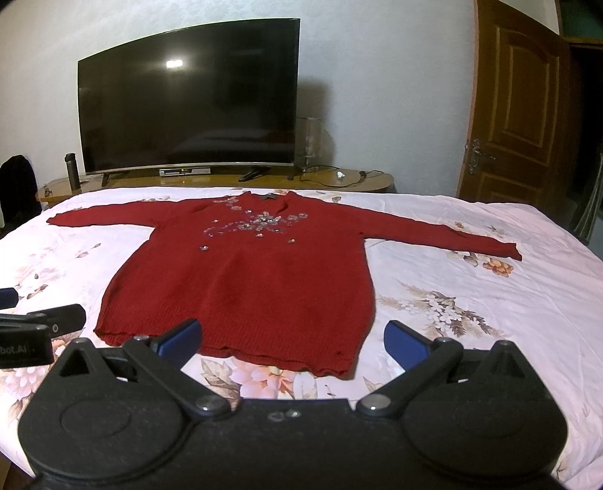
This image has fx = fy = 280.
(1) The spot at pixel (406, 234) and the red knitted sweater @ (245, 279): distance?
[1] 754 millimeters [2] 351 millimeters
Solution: [2] 351 millimeters
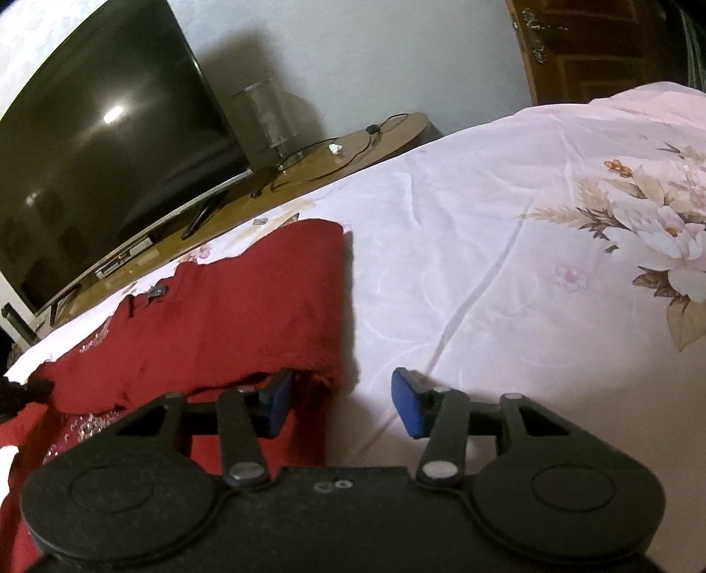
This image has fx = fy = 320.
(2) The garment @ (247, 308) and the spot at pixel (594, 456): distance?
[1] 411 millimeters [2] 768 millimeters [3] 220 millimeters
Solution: [3] 220 millimeters
